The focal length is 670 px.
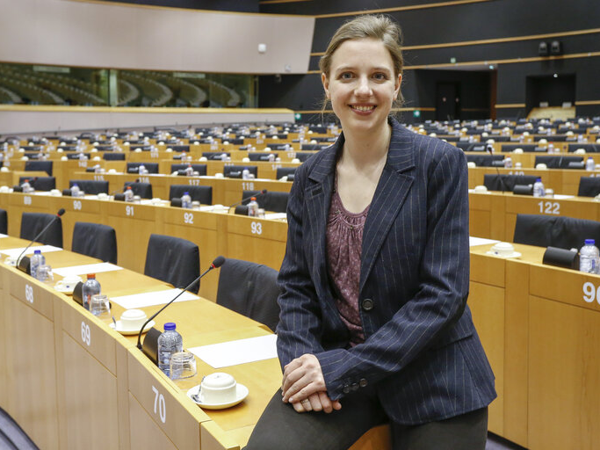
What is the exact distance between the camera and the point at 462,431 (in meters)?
1.38

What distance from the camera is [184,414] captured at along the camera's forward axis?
1.49 metres

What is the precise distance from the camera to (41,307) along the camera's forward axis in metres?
2.60

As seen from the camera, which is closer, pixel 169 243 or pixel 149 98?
pixel 169 243

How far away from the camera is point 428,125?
1706 cm

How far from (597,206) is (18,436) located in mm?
3676

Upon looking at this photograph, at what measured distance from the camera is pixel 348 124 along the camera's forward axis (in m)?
1.52

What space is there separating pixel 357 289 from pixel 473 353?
11.1 inches

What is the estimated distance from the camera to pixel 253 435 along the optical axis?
53.9 inches

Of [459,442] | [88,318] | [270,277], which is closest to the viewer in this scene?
[459,442]

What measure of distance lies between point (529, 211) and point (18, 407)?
3576 mm

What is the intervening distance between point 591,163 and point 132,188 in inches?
179

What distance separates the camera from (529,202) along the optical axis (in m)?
4.81

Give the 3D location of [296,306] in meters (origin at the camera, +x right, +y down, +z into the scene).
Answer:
(-0.01, 0.19, 1.56)

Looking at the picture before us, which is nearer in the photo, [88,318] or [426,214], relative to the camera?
[426,214]

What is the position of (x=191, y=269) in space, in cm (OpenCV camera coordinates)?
(-52, 21, 319)

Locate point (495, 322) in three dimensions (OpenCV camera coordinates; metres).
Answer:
(0.84, 0.42, 2.88)

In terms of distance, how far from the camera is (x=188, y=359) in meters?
1.77

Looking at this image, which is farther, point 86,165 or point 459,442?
point 86,165

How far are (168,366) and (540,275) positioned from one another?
5.18 feet

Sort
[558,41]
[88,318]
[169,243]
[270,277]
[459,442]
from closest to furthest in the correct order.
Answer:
[459,442]
[88,318]
[270,277]
[169,243]
[558,41]

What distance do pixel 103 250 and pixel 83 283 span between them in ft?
4.92

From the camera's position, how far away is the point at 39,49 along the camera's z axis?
18.5m
